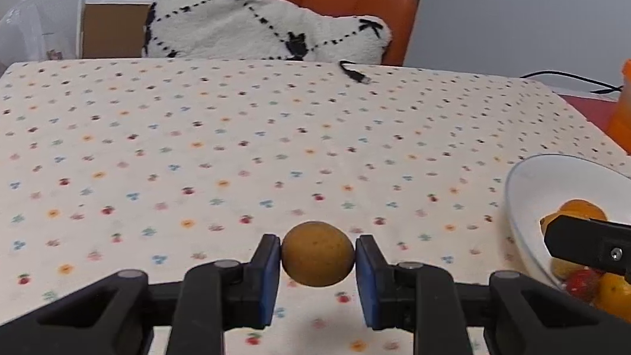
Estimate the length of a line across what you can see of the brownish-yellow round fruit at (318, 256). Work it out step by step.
True size ~ 2.4 cm
Edge pixels: (318, 221), (318, 287)
Apparent size = 287 - 221 = 66 px
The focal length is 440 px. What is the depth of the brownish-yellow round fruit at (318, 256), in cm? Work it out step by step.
Distance = focal length * true size / apparent size = 440 * 2.4 / 66 = 16.0 cm
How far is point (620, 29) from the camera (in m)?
0.92
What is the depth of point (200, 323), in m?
0.08
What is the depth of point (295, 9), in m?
0.84
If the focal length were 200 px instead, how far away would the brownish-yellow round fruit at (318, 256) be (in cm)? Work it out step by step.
Distance = focal length * true size / apparent size = 200 * 2.4 / 66 = 7.3 cm
